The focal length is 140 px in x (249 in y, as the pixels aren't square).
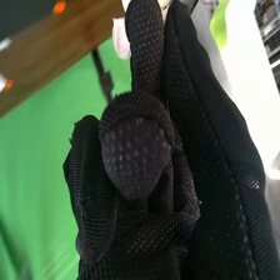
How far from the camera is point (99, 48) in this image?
41.1cm

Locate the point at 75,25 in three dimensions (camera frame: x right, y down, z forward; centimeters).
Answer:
(-13.3, -12.9, 28.3)

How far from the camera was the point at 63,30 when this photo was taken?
0.27 m

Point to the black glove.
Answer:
(134,150)

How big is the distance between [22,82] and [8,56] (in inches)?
2.18

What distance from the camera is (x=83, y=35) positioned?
31.6cm

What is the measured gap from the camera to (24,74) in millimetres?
280

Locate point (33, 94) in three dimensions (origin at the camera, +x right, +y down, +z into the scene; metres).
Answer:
(-0.258, -0.060, 0.334)

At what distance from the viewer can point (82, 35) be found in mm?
313

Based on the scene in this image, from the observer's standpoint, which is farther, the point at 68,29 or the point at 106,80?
the point at 106,80

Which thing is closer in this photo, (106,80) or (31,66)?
(31,66)

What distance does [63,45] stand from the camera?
0.30m

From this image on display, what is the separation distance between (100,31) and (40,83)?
0.511 feet

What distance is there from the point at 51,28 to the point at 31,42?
0.04m

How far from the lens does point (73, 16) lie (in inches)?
10.54

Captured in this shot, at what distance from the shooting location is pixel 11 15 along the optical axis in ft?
0.66

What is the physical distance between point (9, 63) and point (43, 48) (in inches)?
2.12
